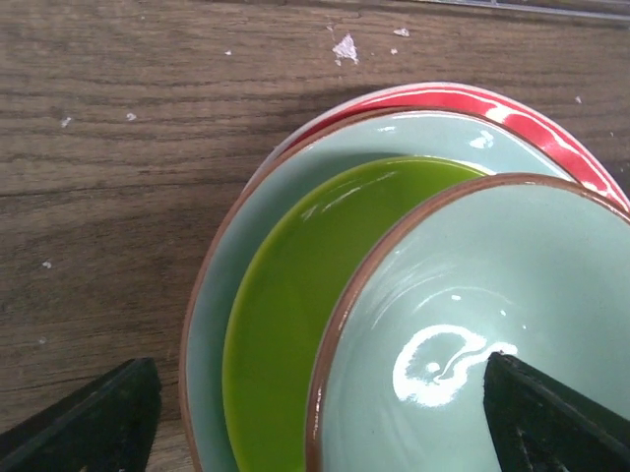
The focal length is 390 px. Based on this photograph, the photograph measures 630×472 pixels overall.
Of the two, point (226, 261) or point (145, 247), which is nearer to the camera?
point (226, 261)

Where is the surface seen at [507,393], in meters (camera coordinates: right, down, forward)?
(0.041, 0.034, 0.083)

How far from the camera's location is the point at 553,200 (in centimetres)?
10.1

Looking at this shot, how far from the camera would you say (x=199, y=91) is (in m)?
0.186

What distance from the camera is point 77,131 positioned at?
0.543 ft

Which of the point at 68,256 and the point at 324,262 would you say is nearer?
the point at 324,262

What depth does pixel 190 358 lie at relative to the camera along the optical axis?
12.1 centimetres

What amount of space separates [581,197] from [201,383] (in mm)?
121

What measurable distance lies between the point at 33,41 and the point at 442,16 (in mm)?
228

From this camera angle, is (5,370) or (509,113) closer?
(5,370)

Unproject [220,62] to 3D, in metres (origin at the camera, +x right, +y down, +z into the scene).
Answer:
(-0.050, -0.089, 0.193)

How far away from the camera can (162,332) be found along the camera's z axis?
6.28 inches

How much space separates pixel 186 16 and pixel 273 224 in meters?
0.133

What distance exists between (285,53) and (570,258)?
168mm

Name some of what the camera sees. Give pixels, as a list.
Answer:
- bowl (492,295)

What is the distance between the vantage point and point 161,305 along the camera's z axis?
0.162m

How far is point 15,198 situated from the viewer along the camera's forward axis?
153mm

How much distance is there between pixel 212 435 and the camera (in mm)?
118
